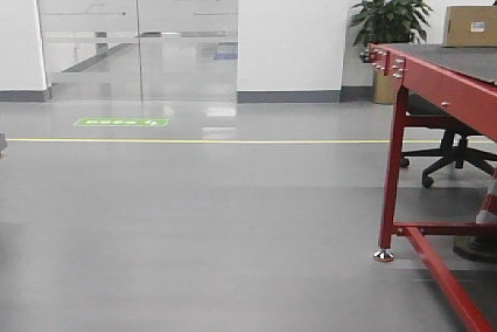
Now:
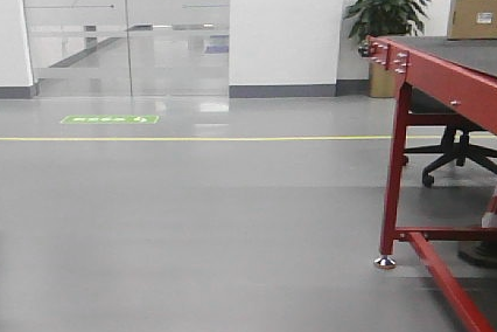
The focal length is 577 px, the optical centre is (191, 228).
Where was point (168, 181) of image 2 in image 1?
[178, 181]
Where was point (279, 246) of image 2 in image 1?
[283, 240]
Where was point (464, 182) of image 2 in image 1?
[463, 184]
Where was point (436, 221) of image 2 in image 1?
[433, 218]
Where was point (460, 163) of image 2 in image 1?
[458, 165]
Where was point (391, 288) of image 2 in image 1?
[389, 279]
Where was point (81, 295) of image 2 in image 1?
[97, 282]
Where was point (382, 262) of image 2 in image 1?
[381, 255]
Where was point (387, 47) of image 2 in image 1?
[386, 53]
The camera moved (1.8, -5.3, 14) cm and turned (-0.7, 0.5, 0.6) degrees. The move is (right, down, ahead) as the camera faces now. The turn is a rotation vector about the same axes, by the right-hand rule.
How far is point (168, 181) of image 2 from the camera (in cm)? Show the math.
Same point in image 1: (178, 181)
Lens distortion: small
With the camera's turn undone = (178, 181) rotated by (0.7, -0.5, -0.6) degrees = (172, 174)
Shift in y = 174 - 181 = -7 px, too small to triangulate
Depth by eye ≈ 313.0 cm
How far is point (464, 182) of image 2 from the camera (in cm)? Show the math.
Same point in image 1: (463, 184)
Lens distortion: small
With the camera's turn undone = (463, 184) rotated by (0.7, -0.5, -0.6) degrees = (457, 174)
Shift in y = 174 - 182 = -8 px, too small to triangulate
Depth by eye ≈ 298.4 cm
